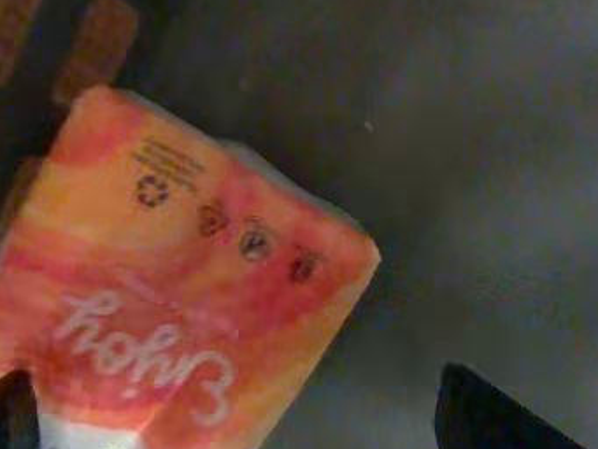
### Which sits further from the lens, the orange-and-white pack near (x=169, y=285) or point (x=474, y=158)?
Point (x=474, y=158).

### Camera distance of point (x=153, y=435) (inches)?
3.6 in.

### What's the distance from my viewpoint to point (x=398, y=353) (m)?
0.112 m.

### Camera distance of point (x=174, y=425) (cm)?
9.1 cm.

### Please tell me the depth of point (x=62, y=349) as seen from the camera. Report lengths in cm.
8.6 cm.

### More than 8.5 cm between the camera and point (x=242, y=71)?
Yes.

